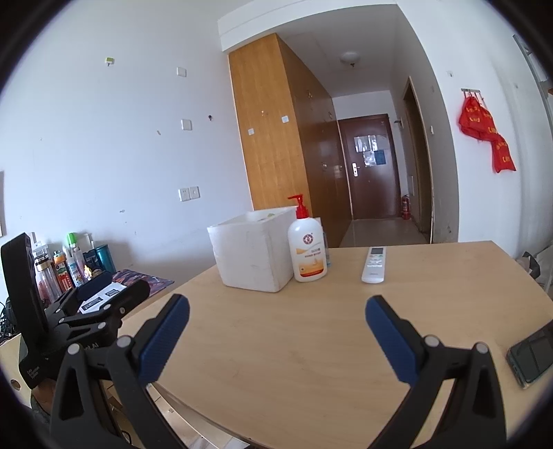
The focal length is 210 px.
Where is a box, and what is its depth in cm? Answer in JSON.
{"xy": [250, 244], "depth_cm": 44.4}
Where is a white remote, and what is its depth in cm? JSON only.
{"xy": [373, 271], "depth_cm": 41.8}
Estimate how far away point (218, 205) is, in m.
1.637
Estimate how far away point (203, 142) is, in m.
1.481
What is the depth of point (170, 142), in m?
1.208
